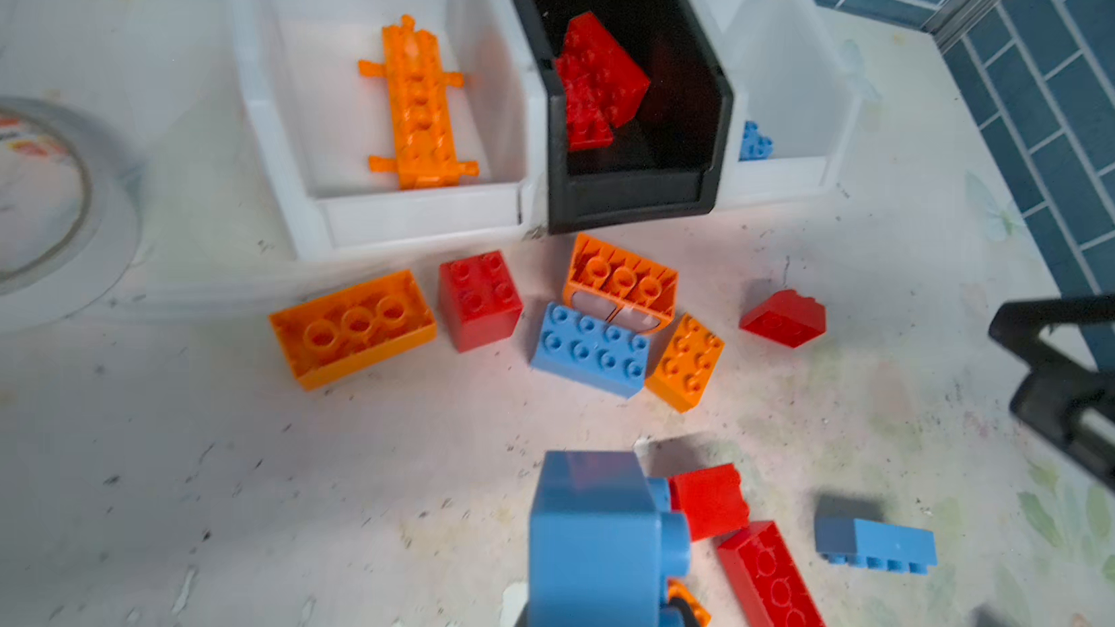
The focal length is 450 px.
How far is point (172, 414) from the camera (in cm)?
19.4
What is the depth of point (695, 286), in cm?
31.7
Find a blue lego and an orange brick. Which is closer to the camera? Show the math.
Blue lego: pixel (586, 349), depth ≈ 24.9 cm
Orange brick: pixel (371, 321), depth ≈ 21.8 cm
Depths: 21.8 < 24.9
Answer: orange brick
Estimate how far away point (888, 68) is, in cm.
51.4
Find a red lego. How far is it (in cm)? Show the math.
Location: (765, 579)
Endpoints: (745, 611), (803, 583)
Apparent size = sqrt((803 - 745)^2 + (611 - 583)^2) = 64 px
Actual size ≈ 3.6 cm
Depth = focal length * actual size / apparent size = 450 * 3.6 / 64 = 25.3 cm
